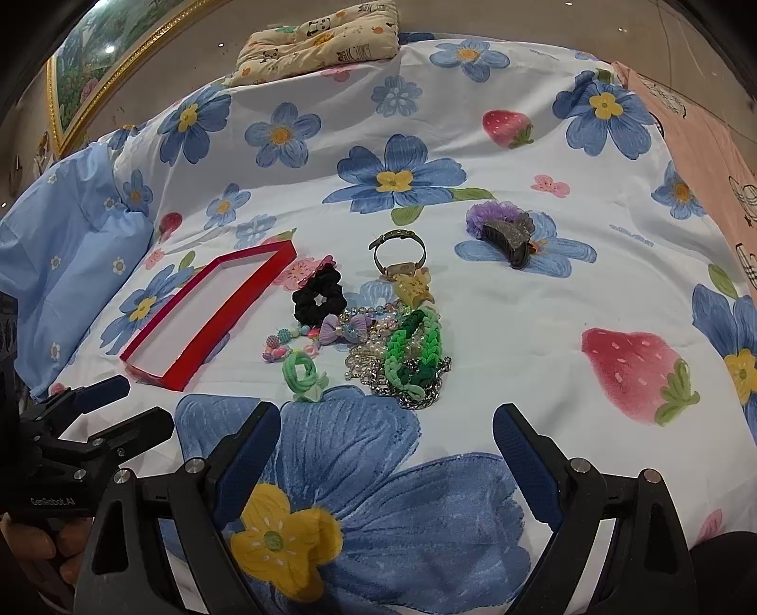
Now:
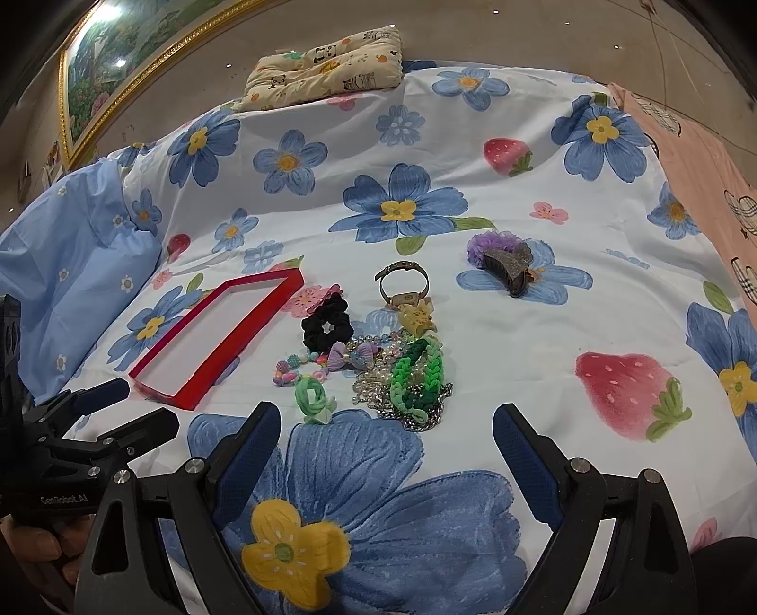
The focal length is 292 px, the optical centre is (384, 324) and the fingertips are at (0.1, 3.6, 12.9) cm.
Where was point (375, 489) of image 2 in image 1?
[369, 473]
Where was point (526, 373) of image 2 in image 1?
[530, 347]
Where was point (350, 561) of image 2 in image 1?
[343, 551]
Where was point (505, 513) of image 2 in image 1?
[508, 500]
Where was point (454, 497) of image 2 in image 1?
[454, 482]
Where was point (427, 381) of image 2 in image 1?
[424, 355]
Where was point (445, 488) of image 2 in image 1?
[445, 472]
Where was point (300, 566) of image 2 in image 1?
[290, 555]
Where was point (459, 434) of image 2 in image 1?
[458, 412]
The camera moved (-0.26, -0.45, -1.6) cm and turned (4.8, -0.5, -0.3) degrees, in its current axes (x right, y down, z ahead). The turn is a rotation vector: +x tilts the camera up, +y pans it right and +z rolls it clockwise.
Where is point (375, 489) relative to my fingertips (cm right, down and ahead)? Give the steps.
Same point in image 1: (369, 473)
Lens distortion: too large to triangulate
Estimated depth ≈ 16.0 cm
Right of the camera ≈ -0.5 cm
Down from the camera ≈ 10.2 cm
Offset = (right, down, depth) - fingertips = (-0.5, 10.2, 16.0) - (0.1, 3.6, 12.9) = (-0.6, 6.6, 3.1) cm
Would the fingertips close on that exact spot? no
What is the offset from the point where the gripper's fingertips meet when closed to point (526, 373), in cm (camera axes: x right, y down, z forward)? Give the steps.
Same point in image 1: (530, 347)
Lens distortion: small
Without the rotation = (530, 347) rotated by (-4.8, 0.5, 0.3) degrees = (535, 373)
Disparity in x = 535 - 526 = 9 px, too small to triangulate
Estimated depth ≈ 22.5 cm
Right of the camera ≈ 12.1 cm
Down from the camera ≈ 4.1 cm
Offset = (right, down, depth) - fingertips = (12.1, 4.1, 22.5) - (0.1, 3.6, 12.9) = (12.0, 0.5, 9.6) cm
Would the fingertips close on that exact spot? no
